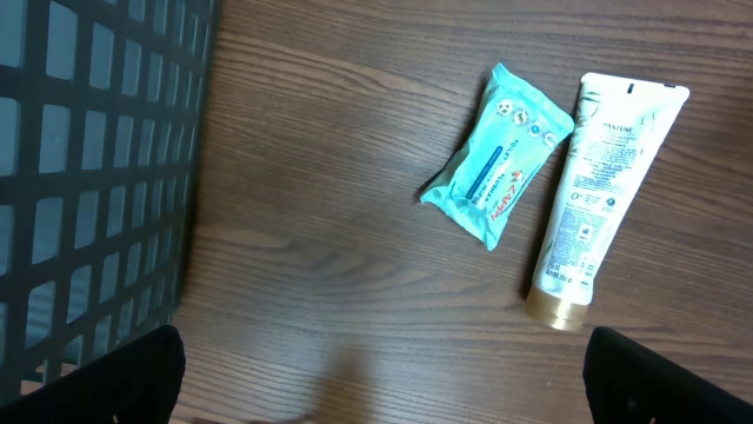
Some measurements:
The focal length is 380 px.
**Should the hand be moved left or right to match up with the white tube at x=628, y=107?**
Right.

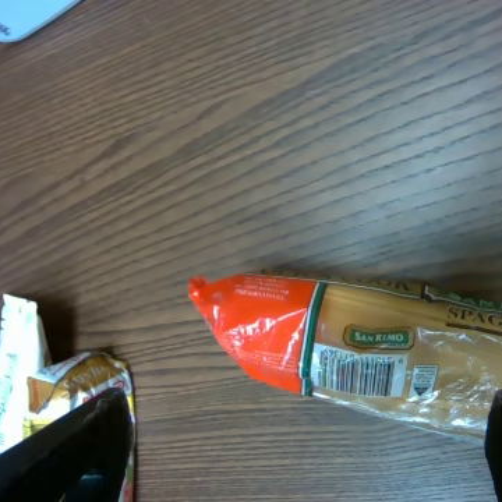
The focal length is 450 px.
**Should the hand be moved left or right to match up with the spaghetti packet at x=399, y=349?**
Right.

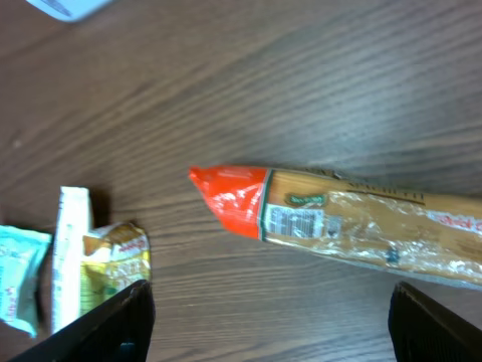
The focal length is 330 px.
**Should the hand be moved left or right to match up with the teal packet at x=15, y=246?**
Left.

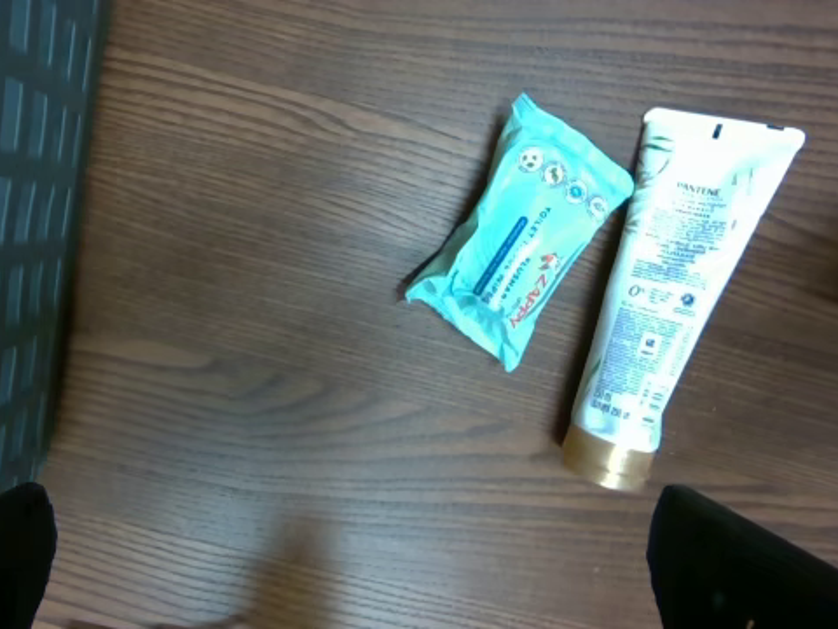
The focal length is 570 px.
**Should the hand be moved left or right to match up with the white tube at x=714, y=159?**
Right.

